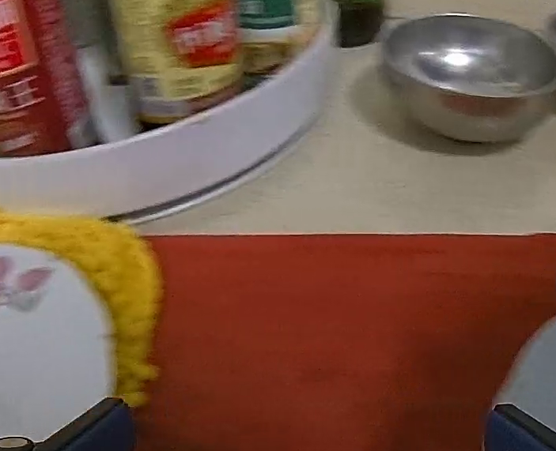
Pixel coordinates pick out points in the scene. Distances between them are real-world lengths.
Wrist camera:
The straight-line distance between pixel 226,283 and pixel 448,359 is 10 centimeters.
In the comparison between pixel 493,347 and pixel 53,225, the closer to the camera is pixel 493,347.
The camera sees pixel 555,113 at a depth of 35 centimeters.
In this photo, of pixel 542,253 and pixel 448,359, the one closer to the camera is pixel 448,359.
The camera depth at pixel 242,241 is 28 centimeters.
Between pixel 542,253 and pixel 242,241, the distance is 14 centimeters.
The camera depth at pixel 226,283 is 26 centimeters.
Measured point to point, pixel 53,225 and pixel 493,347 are 21 centimeters apart.
